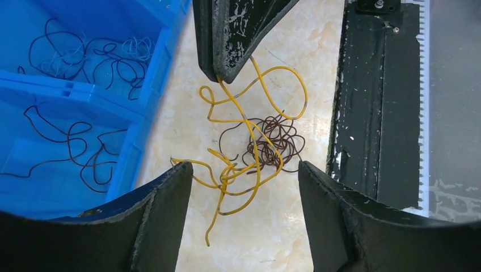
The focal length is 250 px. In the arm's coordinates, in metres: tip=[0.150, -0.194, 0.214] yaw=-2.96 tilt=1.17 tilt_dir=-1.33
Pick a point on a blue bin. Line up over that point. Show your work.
Blue bin: pixel (45, 192)
Spot straight below the gripper: (264, 192)
Error right in the picture ≈ -0.323 m
Error up in the picture ≈ -0.003 m
Picture right, in the arm's axes = (cos(yaw), sin(yaw)) = (cos(-2.96), sin(-2.96)) = (-0.984, -0.181)
Picture up, in the arm's axes = (-sin(yaw), cos(yaw)) = (0.181, -0.984)
Move = error right · picture right + error up · picture up = -0.323 · (-0.984, -0.181) + (-0.003) · (0.181, -0.984) = (0.317, 0.061) m
New position = tip + move = (0.150, -0.194) + (0.317, 0.061) = (0.467, -0.133) m
Distance to move = √(0.317² + 0.061²) = 0.323 m
Lined up before the move (within 0.02 m)? 0.323 ≥ 0.02, so no
